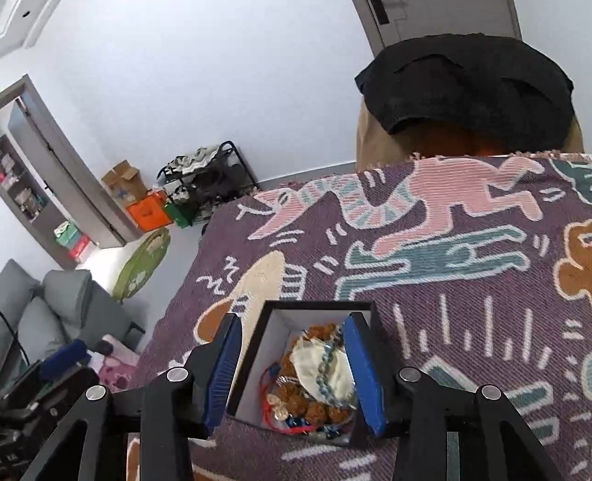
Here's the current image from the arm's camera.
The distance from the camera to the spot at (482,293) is 23.7 cm.
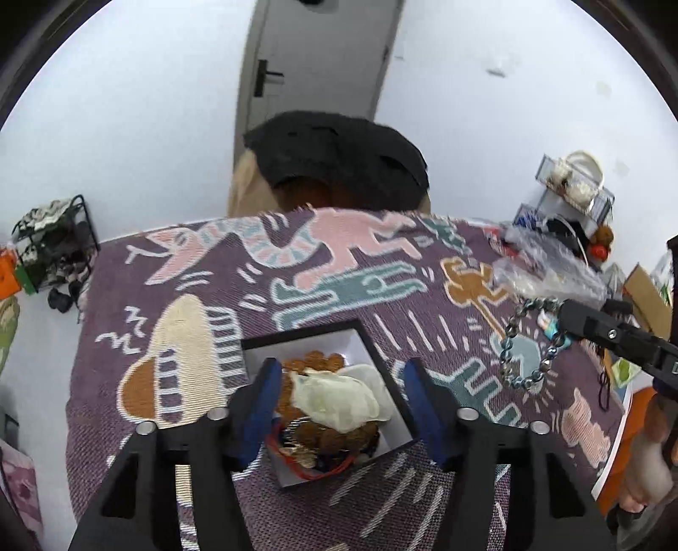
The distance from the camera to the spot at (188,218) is 146.3 cm.
